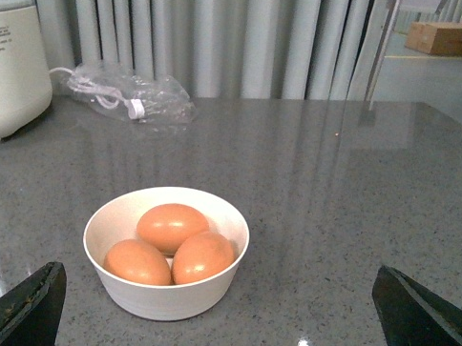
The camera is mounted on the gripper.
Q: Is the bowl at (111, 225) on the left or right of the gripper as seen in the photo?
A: left
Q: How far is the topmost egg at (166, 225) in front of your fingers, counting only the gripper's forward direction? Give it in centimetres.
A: 16.5
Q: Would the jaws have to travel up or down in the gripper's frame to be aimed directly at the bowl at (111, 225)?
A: down
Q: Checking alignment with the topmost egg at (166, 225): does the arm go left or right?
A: left
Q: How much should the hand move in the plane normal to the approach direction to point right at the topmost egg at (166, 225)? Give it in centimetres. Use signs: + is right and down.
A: [-2.1, 10.0]
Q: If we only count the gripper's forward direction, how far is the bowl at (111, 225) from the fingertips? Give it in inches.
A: 6.7
